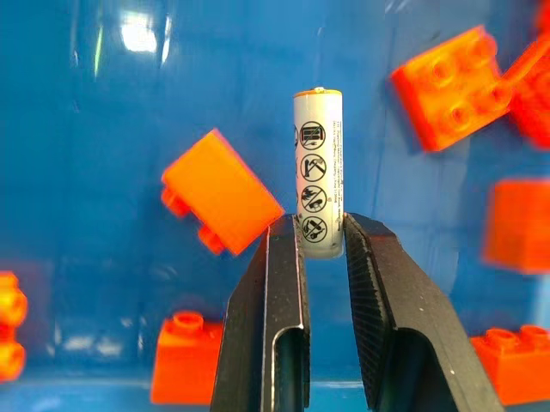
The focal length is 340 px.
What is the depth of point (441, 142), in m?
0.130
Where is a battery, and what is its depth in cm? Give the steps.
Pixel: (318, 106)
Edges: (317, 87), (321, 257)
Apparent size = sqrt((321 - 317)^2 + (257 - 87)^2) = 170 px
Physical size: about 4.9 cm
Depth = focal length * physical size / apparent size = 340 * 4.9 / 170 = 9.8 cm
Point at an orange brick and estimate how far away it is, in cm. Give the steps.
Pixel: (453, 90)
Edges: (435, 47), (476, 130)
Apparent size = sqrt((476 - 435)^2 + (130 - 47)^2) = 93 px
Physical size: about 3.6 cm
Depth = focal length * physical size / apparent size = 340 * 3.6 / 93 = 13.2 cm
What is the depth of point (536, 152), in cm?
14.6
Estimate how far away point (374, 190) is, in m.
0.136
